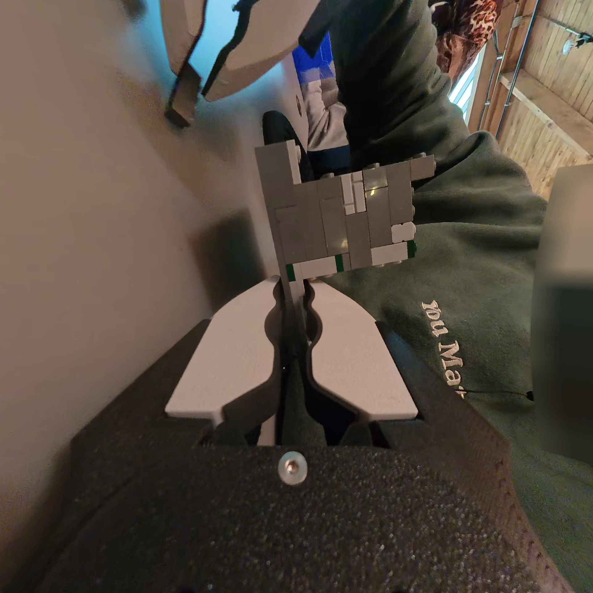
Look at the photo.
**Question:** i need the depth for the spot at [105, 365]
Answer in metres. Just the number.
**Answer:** 0.084

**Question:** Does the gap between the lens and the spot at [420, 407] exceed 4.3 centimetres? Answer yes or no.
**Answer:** Yes

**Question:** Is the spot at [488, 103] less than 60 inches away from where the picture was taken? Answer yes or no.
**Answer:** No

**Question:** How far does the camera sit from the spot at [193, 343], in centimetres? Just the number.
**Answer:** 8.3

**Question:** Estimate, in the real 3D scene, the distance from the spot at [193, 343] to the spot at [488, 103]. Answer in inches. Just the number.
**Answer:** 233.4

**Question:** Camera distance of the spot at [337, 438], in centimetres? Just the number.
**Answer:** 17.9

